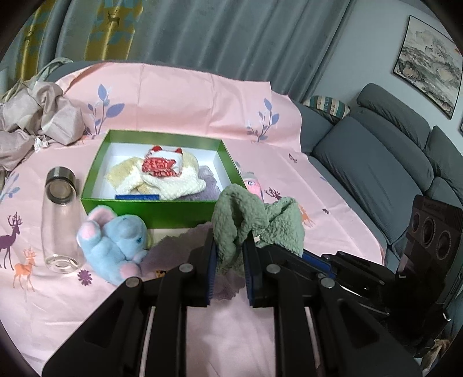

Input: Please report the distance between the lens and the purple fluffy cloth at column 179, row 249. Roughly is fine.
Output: That's 8 inches.
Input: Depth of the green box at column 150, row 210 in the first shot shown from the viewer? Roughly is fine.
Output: It's 9 inches away.
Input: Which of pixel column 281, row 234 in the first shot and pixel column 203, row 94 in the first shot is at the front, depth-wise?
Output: That would be pixel column 281, row 234 in the first shot.
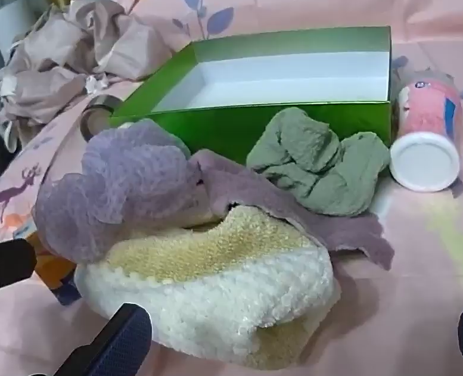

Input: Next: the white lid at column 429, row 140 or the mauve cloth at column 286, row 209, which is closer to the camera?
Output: That would be the mauve cloth.
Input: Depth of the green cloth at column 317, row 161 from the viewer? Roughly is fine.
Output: Approximately 10 inches.
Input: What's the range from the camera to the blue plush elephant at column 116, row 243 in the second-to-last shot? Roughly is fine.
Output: It's roughly 7 inches from the lens.
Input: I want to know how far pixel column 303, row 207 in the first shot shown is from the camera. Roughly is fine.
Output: The camera is 18 inches from pixel column 303, row 207 in the first shot shown.
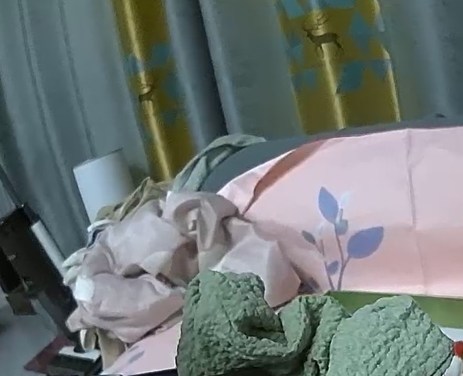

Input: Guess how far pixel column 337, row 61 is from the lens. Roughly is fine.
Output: Depth: 37 inches.
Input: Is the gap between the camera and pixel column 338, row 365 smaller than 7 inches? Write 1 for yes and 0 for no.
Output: 1
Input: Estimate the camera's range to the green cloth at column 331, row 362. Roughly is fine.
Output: Depth: 4 inches.
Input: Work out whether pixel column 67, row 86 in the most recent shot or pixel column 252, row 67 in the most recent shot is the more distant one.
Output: That's pixel column 67, row 86 in the most recent shot.
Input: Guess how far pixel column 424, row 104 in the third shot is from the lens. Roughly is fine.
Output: Approximately 36 inches.
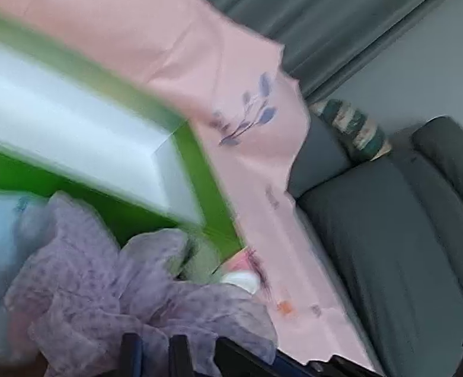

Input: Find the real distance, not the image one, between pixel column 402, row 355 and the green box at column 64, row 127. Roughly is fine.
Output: Somewhere around 37 inches.
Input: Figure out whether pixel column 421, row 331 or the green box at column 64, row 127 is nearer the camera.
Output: The green box at column 64, row 127 is the nearer one.
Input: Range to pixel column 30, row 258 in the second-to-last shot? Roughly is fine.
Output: Depth: 49 inches.
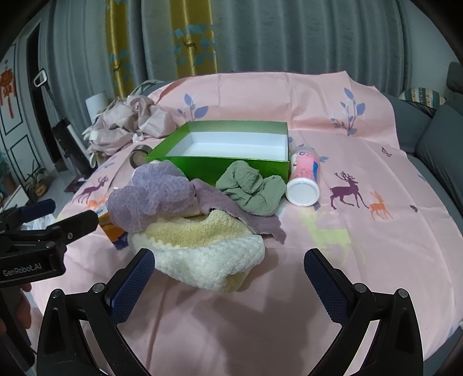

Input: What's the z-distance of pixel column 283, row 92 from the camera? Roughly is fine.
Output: Approximately 21 inches.
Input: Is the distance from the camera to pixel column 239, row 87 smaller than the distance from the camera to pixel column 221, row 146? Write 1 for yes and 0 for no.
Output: 0
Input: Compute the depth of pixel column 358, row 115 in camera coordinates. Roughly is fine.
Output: Approximately 18 inches.
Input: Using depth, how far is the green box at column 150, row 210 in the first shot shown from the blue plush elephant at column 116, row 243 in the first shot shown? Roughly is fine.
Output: Estimated: 3 inches.
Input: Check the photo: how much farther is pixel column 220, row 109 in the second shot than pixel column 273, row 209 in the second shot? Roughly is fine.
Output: Around 4 inches, I think.
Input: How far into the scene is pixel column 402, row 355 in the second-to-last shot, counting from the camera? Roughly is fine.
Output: Roughly 33 inches.
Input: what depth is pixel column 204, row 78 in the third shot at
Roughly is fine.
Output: Close to 43 inches.
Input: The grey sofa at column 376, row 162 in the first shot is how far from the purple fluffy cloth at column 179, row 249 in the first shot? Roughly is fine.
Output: Somewhere around 38 inches.
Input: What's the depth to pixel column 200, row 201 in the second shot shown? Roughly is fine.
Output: Looks like 9 inches.
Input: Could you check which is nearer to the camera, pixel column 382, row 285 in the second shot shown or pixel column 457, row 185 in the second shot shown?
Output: Should be pixel column 382, row 285 in the second shot shown.
